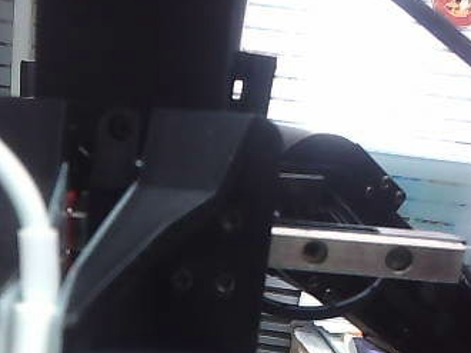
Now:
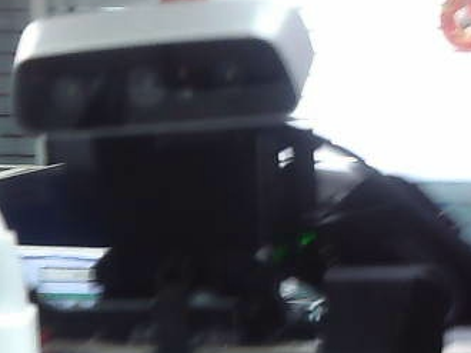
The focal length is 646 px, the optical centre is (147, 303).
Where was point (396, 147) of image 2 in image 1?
[375, 118]
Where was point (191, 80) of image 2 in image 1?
moved
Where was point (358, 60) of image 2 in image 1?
[349, 24]
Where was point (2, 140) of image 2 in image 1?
out of view
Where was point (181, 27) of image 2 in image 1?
out of view
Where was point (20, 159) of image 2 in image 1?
out of view
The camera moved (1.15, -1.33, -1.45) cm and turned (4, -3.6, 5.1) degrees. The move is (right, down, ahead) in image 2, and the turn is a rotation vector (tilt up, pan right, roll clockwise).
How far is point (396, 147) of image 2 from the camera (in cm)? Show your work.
Same point in image 1: (375, 118)
Lens distortion: small
Without the rotation = (375, 118) rotated by (-4, 3.6, -5.1) degrees = (401, 141)
Parallax in y = 141 − 147 = -6 px, too small to triangulate
Estimated depth ≈ 180.2 cm
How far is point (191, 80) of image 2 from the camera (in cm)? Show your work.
Same point in image 1: it moved, so can't triangulate
Estimated depth ≈ 16.3 cm
